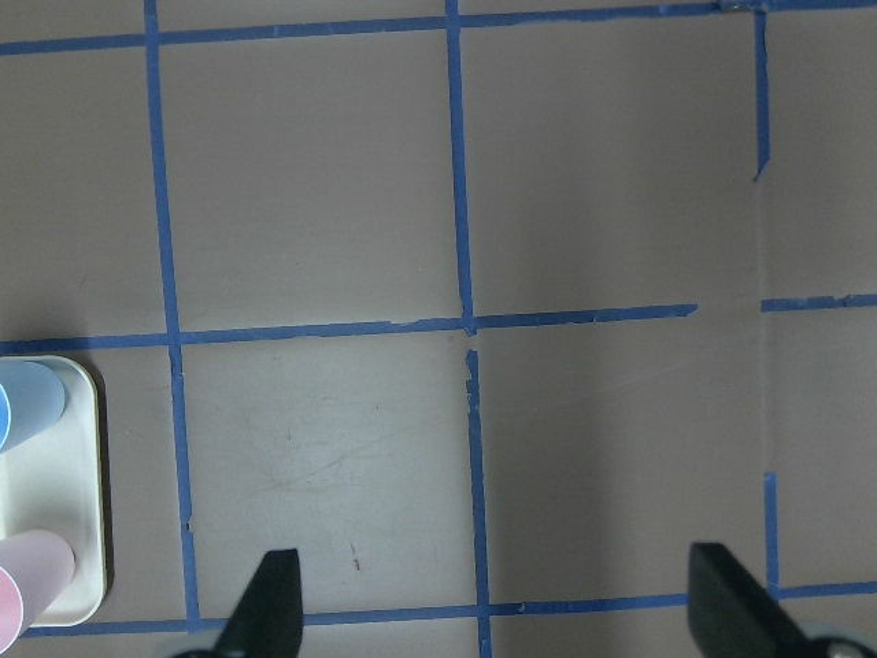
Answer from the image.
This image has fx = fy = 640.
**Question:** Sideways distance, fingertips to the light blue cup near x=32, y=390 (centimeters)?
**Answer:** 31.8 to the left

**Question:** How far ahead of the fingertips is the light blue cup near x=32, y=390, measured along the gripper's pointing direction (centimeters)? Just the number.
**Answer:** 30.6

